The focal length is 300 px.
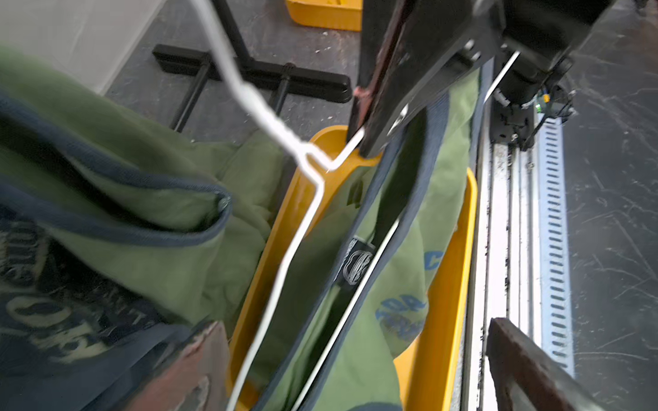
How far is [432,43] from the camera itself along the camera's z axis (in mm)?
100

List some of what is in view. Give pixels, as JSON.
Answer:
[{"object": "white hanger", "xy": [251, 98]}]

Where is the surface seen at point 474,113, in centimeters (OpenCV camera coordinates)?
(10.0, -5.9, 19.4)

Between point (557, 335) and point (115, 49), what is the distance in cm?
91.3

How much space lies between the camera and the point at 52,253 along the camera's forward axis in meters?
0.334

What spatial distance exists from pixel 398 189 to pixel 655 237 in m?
0.496

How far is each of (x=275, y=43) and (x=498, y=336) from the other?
644mm

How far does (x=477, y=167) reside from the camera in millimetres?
483

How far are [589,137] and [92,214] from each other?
2.115ft

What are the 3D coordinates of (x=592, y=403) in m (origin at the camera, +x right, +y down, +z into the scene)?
(0.054, 0.038, 0.062)

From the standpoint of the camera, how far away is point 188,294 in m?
0.274

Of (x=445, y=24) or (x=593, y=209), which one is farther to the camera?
(x=593, y=209)

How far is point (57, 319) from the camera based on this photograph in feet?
0.825

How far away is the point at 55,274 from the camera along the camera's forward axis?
332mm

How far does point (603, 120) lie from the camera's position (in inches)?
18.54

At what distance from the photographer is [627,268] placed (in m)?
0.405

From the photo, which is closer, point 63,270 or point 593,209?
point 63,270

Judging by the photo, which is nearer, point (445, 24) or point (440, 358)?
point (445, 24)
